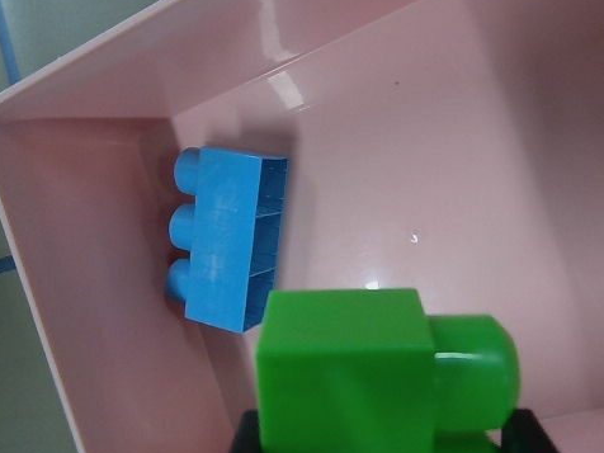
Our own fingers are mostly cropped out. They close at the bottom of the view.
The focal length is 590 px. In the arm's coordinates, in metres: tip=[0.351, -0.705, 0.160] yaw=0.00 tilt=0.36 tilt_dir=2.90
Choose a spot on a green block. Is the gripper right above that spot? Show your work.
Green block: pixel (353, 405)
Spot straight below the gripper: (386, 438)
Gap right in the picture ≈ 0.002 m
Gap up in the picture ≈ 0.019 m
Picture right, in the arm's axes = (cos(yaw), sin(yaw)) = (cos(0.00), sin(0.00)) = (1.000, 0.000)
Picture up, in the arm's axes = (-sin(yaw), cos(yaw)) = (0.000, 1.000)
Move = gap right × picture right + gap up × picture up = 0.002 × (1.000, 0.000) + 0.019 × (0.000, 1.000) = (0.002, 0.019) m
New position = tip + move = (0.351, -0.705) + (0.002, 0.019) = (0.353, -0.686) m
Distance to move = √(0.002² + 0.019²) = 0.019 m
Lined up (within 0.02 m)? 0.019 < 0.02, so yes
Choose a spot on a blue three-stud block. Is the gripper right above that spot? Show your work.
Blue three-stud block: pixel (229, 239)
Spot straight below the gripper: (386, 438)
Gap right in the picture ≈ -0.118 m
Gap up in the picture ≈ 0.048 m
Picture right, in the arm's axes = (cos(yaw), sin(yaw)) = (cos(0.00), sin(0.00)) = (1.000, 0.000)
Picture up, in the arm's axes = (-sin(yaw), cos(yaw)) = (0.000, 1.000)
Move = gap right × picture right + gap up × picture up = -0.118 × (1.000, 0.000) + 0.048 × (0.000, 1.000) = (-0.118, 0.048) m
New position = tip + move = (0.351, -0.705) + (-0.118, 0.048) = (0.233, -0.657) m
Distance to move = √((-0.118)² + 0.048²) = 0.127 m
Lined up (within 0.02 m)? 0.127 ≥ 0.02, so no
